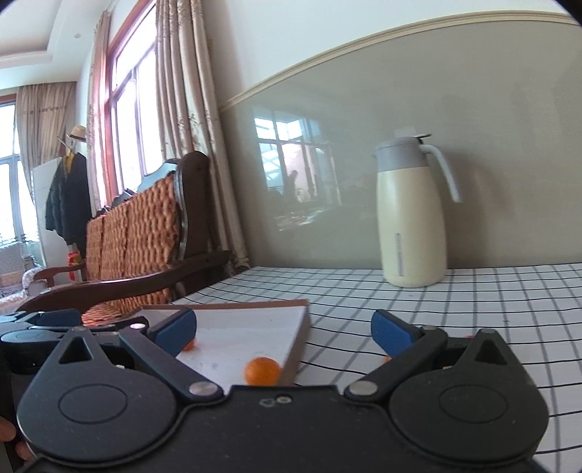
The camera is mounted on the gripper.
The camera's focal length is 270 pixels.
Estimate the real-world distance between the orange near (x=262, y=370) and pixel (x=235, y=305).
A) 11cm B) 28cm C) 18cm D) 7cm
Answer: C
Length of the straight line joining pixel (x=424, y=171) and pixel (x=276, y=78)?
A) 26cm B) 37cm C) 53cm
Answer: C
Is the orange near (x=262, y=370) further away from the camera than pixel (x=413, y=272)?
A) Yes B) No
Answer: B
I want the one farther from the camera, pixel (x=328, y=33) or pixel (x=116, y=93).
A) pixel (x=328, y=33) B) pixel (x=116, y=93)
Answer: B
